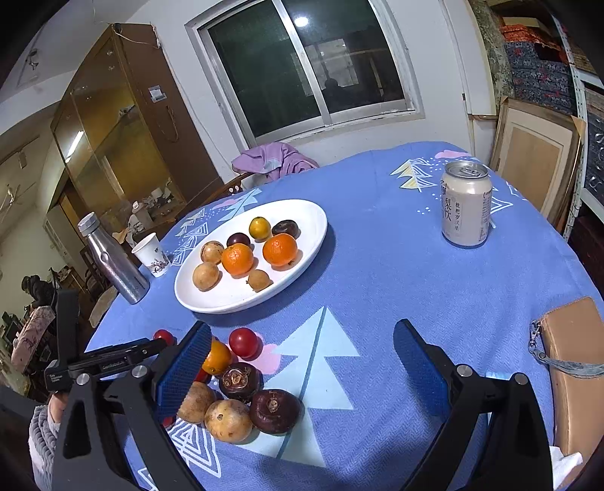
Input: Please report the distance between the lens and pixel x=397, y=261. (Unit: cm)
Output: 26.3 cm
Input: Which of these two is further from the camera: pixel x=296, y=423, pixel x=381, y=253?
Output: Pixel x=381, y=253
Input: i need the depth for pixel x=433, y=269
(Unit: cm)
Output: 23.4 cm
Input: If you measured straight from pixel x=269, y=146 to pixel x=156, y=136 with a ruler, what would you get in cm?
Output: 65.4 cm
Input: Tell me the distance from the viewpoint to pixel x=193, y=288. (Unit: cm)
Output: 34.2 cm
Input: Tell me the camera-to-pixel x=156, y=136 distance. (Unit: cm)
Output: 96.0 cm
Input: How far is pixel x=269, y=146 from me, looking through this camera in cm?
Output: 110.3 cm
